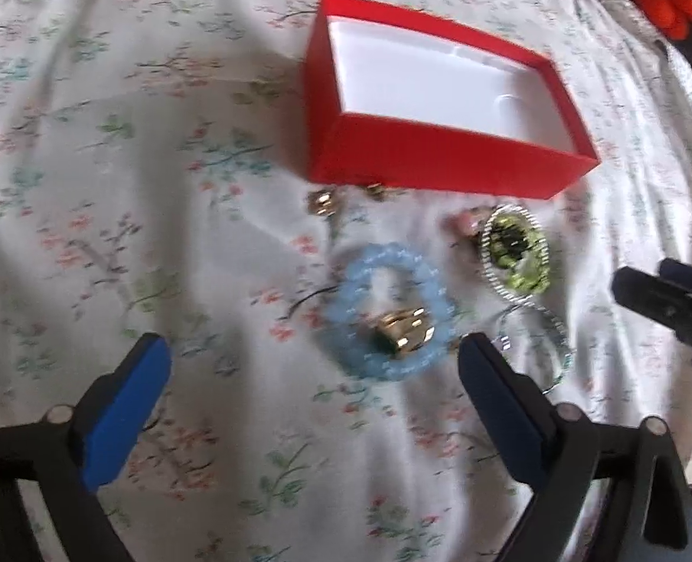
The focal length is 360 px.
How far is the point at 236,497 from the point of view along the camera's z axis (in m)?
0.134

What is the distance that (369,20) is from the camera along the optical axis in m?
0.170

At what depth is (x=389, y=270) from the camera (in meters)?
0.186

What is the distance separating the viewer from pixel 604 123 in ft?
0.954

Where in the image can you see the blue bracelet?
(389, 314)

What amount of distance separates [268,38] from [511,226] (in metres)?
0.197

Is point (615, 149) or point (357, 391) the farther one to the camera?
point (615, 149)

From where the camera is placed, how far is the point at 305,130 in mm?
184

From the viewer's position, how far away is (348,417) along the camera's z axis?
15.8 cm

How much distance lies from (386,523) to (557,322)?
0.160 meters

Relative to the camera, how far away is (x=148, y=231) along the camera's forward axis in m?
0.152

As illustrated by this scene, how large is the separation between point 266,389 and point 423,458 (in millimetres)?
87

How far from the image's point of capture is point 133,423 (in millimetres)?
76

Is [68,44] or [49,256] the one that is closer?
[49,256]

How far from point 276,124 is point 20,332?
0.576ft

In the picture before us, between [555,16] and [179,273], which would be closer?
[179,273]

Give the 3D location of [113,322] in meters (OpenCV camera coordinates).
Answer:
(-0.103, 0.022, 0.138)

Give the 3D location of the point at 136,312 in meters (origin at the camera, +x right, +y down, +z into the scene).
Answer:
(-0.093, 0.016, 0.143)
